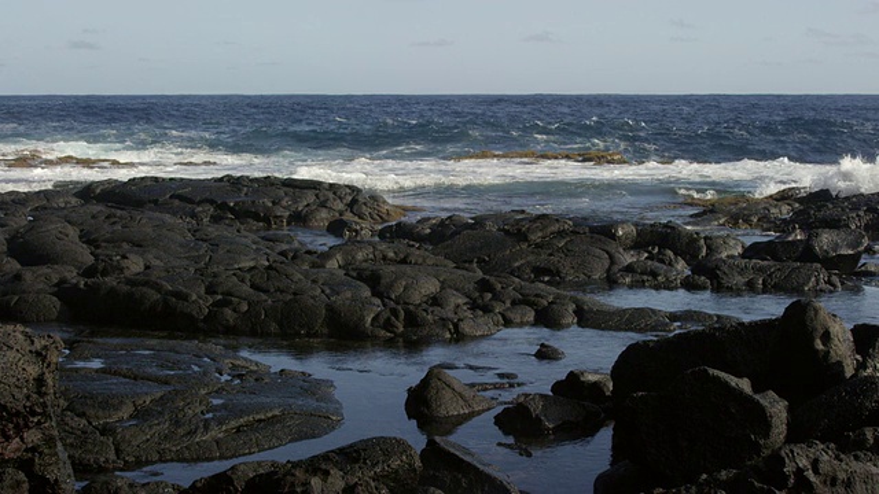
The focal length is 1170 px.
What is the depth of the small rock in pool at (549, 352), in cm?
1328.1
